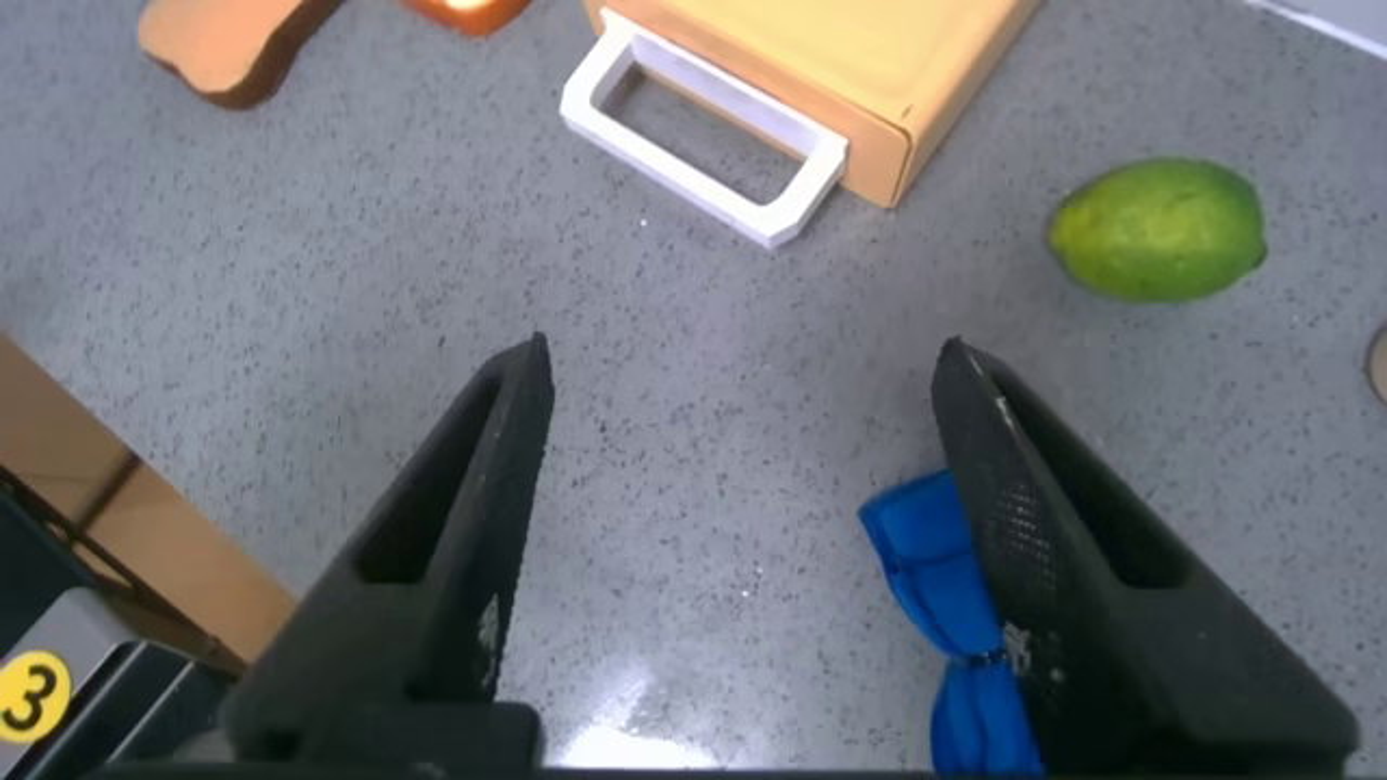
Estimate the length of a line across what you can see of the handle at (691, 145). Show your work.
Real size: about 6.1 cm
Opposite edges: (668, 187), (730, 77)
Size in pixels = sqrt((730 - 668)^2 + (187 - 77)^2) = 126 px
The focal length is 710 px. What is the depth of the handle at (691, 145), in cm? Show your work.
Distance from the camera = focal length * real size / size in pixels = 710 * 6.1 / 126 = 34.4 cm
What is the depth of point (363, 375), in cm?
39.6
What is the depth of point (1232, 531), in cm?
32.0
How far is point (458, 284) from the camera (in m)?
0.40
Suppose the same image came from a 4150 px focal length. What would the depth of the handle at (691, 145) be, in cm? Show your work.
Distance from the camera = focal length * real size / size in pixels = 4150 * 6.1 / 126 = 200.9 cm
